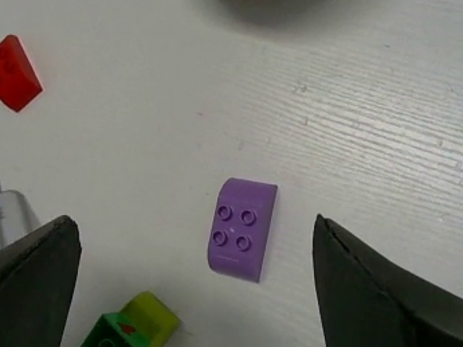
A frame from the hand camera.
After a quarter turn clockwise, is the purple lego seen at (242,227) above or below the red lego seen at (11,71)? below
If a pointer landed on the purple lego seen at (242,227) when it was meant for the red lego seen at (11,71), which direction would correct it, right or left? left
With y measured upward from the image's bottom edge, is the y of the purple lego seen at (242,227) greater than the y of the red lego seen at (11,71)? no
